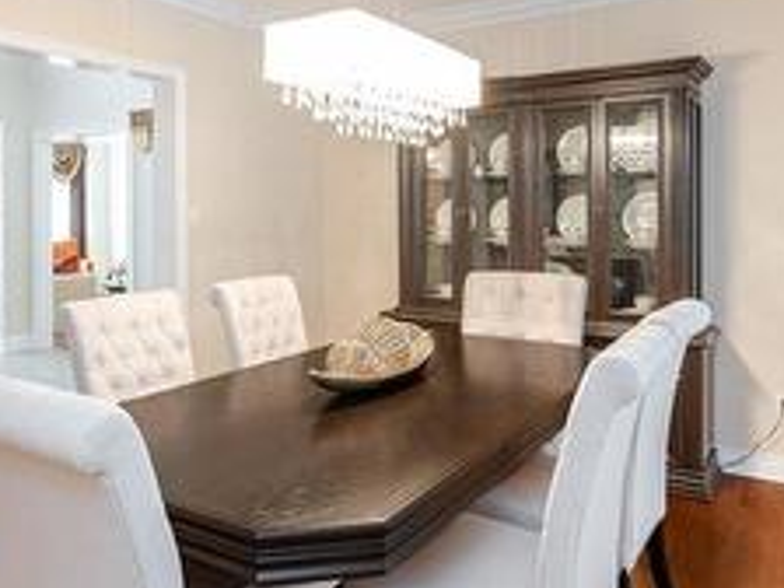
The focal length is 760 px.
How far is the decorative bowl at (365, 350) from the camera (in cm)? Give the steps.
Edges: (323, 388), (427, 329)
True span ≈ 34.8 cm
Apparent span = √((427 - 323)² + (388 - 329)²) = 120 px
Distance = focal length · true span / apparent span = 760 · 34.8 / 120 = 220.4 cm
